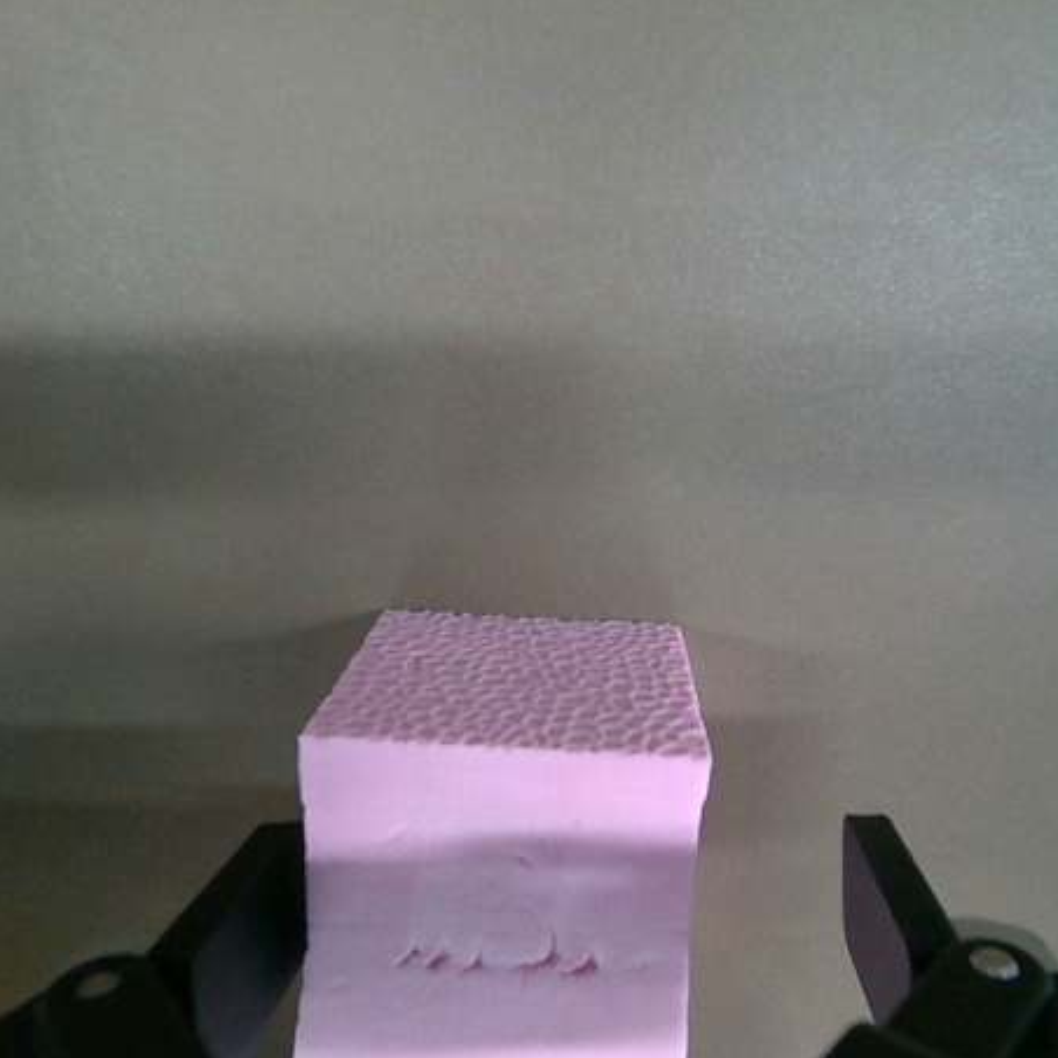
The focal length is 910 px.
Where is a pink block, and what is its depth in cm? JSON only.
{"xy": [504, 771], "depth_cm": 12.6}
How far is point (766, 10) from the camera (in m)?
0.166
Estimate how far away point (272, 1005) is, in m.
0.133
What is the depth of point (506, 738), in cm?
12.8
